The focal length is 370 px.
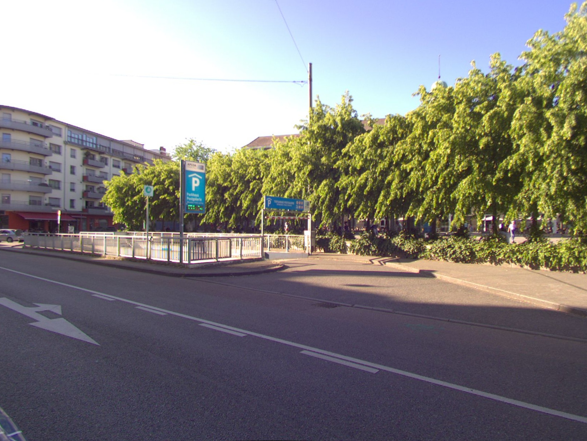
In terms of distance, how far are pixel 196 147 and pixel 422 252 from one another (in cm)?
4538

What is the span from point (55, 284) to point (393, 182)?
44.5ft

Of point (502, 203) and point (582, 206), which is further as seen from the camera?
point (502, 203)

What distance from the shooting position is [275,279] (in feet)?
37.0

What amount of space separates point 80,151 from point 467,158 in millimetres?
65733

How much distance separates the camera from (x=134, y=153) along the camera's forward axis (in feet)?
249

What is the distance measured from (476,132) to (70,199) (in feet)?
211

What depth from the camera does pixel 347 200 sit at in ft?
62.5

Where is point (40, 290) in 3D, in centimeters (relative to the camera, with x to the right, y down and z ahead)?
(-620, 167, 865)

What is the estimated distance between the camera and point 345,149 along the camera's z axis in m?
18.7

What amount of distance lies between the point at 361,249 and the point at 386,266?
137 inches

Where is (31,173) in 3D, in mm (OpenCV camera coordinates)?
(-38581, -6699, 51920)

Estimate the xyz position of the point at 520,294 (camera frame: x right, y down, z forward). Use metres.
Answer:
(5.05, 1.60, 8.45)

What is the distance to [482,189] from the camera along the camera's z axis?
13.1 metres

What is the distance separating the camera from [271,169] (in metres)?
24.1

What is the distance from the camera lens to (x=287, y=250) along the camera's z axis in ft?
67.0

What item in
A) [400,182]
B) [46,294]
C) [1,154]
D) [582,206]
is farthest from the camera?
[1,154]

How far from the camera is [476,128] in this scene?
1353cm

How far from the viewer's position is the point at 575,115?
1060cm

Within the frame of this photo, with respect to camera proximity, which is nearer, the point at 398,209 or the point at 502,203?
the point at 502,203

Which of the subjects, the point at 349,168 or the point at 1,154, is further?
the point at 1,154

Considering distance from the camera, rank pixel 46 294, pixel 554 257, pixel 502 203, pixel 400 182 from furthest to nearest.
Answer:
1. pixel 400 182
2. pixel 502 203
3. pixel 554 257
4. pixel 46 294

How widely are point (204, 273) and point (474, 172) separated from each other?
10.5m
